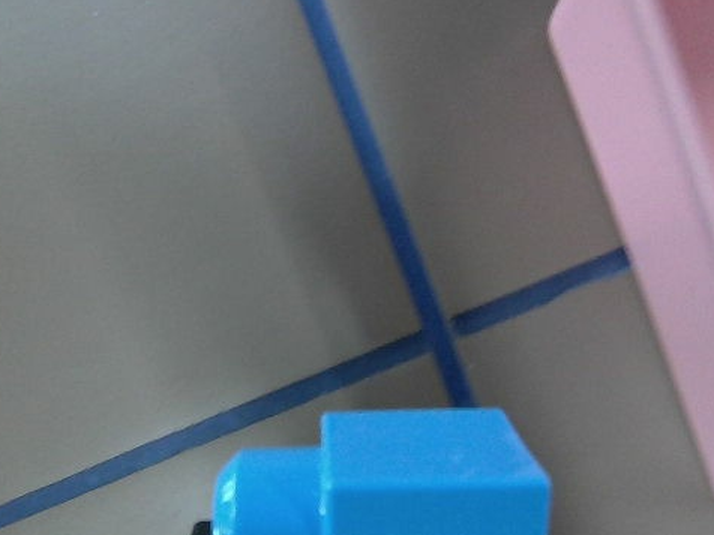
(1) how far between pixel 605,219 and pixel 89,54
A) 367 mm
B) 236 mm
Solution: B
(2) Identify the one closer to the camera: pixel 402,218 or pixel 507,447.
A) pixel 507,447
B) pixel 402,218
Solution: A
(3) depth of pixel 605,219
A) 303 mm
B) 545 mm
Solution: A
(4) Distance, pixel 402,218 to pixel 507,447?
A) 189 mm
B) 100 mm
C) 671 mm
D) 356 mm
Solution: A
